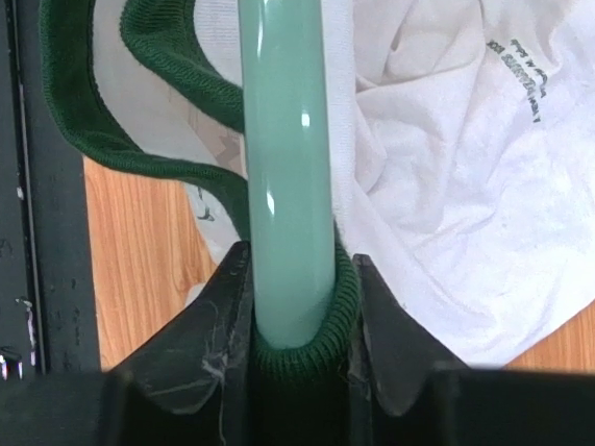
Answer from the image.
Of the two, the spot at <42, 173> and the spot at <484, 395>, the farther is the spot at <42, 173>.
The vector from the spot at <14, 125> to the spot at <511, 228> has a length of 33.9 cm.
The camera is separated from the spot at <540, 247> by 47.0 cm.
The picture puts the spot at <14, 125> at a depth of 43.2 cm.
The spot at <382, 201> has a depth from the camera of 43.9 cm.
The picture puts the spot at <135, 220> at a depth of 44.3 cm.
